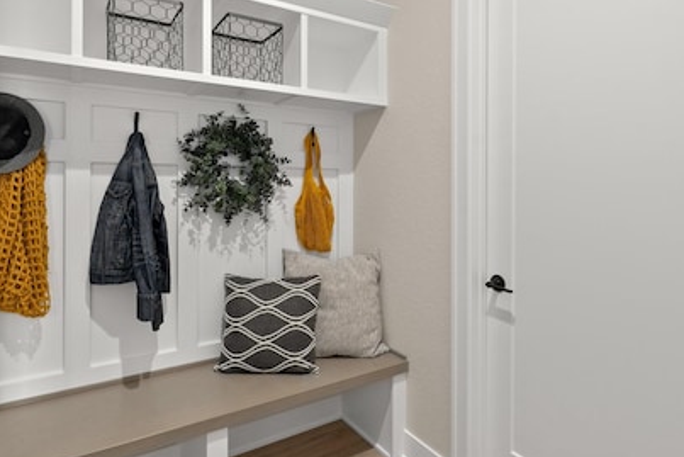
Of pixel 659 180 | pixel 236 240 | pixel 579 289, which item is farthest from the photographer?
pixel 236 240

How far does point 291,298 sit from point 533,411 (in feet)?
3.21

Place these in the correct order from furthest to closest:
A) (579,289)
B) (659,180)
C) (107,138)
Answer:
(107,138)
(579,289)
(659,180)

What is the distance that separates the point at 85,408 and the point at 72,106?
1083mm

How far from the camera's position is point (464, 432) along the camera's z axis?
1711mm

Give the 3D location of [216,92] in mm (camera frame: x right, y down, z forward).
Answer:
(-529, -576, 1754)

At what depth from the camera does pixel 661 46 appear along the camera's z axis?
43.9 inches

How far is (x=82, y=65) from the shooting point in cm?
134

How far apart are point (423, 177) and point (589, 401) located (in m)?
0.94

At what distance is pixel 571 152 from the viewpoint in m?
1.34

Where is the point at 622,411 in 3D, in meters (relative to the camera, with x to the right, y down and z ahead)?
(0.80, 0.51, 1.31)

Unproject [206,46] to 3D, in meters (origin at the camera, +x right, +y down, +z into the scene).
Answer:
(-0.51, -0.68, 1.53)

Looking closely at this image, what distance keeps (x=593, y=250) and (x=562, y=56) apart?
0.61 m

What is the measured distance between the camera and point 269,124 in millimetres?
1974

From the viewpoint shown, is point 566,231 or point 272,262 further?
point 272,262

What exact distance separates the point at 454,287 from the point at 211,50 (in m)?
1.31

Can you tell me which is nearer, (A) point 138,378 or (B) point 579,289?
(B) point 579,289

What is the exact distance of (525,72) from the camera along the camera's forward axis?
1.44 m

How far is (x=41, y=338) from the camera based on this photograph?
1.61m

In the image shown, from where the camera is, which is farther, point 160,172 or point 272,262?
point 272,262

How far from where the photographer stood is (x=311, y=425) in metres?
2.24

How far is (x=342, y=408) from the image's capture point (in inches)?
91.6

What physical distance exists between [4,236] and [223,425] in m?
0.96
